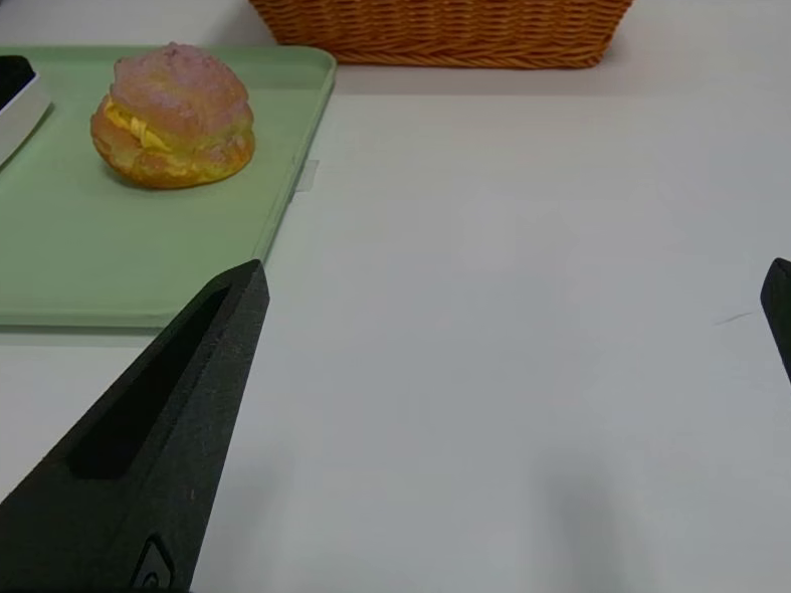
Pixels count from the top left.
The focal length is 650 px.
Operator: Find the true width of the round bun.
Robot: 78 mm.
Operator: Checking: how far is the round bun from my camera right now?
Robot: 314 mm.
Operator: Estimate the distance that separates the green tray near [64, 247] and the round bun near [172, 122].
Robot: 77 mm.
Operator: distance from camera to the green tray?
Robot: 301 mm.
